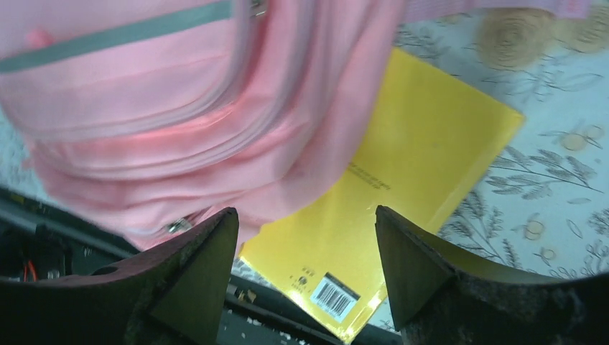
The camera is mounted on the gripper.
(1) From the fingertips, how far forward (along the gripper axis) is the yellow book at (402, 187)?
Solution: 5.5 centimeters
(2) Operator check: the bag at (179, 108) left or right of TCP?
Solution: left
(3) What's the camera's distance to the bag at (179, 108)?
Solution: 17.9 centimeters
(4) Does reaching the yellow book at (402, 187) mean moving the hand left or right?
Solution: right
